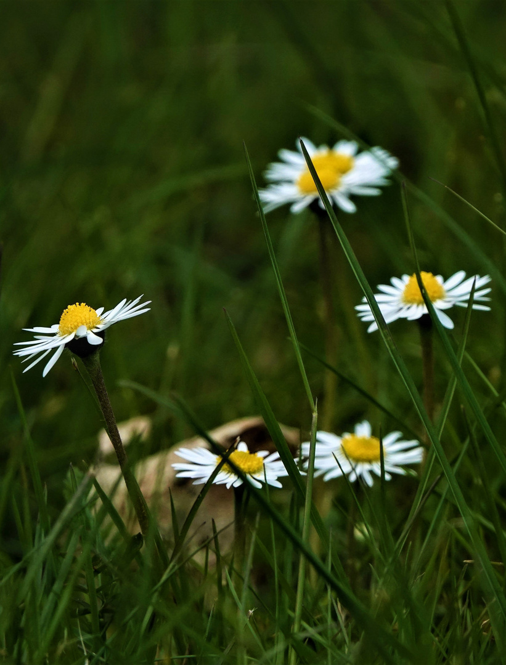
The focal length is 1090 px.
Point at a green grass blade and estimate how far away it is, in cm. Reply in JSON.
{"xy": [280, 286], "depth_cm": 14.8}
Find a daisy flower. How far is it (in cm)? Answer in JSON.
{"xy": [76, 332], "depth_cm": 14.4}
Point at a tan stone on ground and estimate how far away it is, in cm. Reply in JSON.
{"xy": [184, 488], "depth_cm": 18.6}
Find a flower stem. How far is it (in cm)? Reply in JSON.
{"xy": [329, 322], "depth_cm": 19.2}
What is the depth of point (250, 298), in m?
0.254
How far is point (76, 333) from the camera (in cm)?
14.3
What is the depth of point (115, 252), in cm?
25.4
